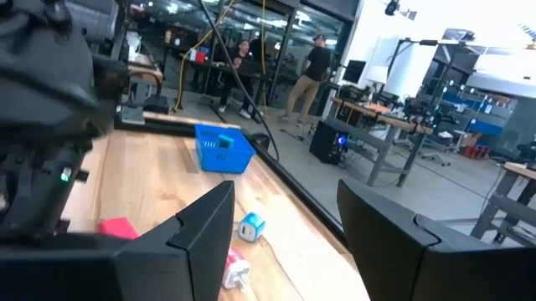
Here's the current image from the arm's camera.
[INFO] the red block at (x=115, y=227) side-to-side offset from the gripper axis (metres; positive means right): -0.18
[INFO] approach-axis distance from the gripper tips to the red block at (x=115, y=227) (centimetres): 15
